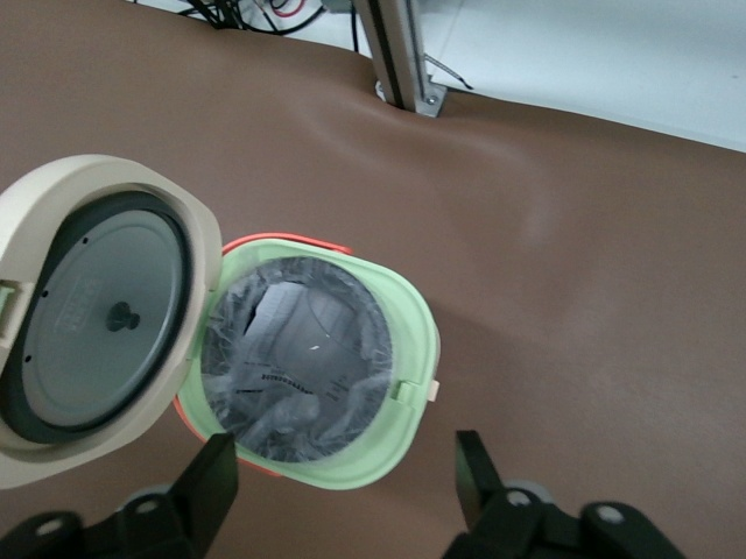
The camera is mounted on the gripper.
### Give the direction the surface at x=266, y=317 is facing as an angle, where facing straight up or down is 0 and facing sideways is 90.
4 deg

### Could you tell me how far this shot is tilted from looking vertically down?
14 deg

